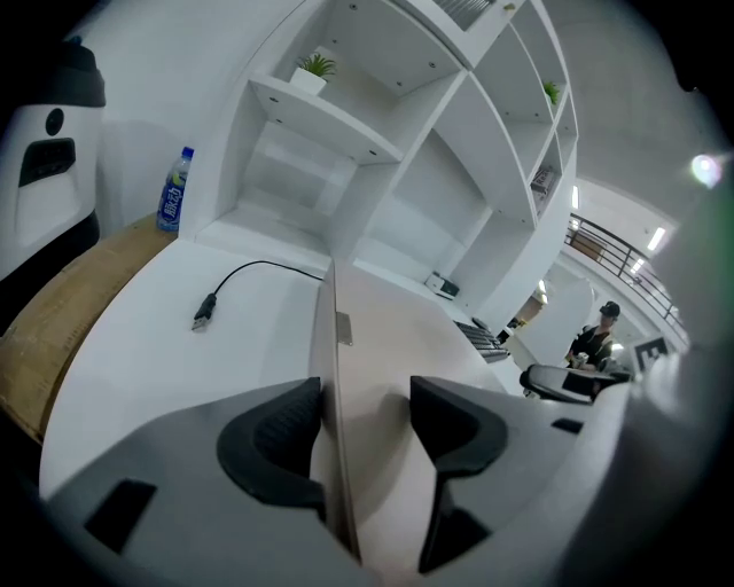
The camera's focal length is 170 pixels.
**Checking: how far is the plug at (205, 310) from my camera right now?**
12.3 centimetres

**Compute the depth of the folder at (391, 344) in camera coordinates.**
12.6 centimetres

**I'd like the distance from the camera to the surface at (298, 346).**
16.7 centimetres

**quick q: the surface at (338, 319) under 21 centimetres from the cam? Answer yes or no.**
yes

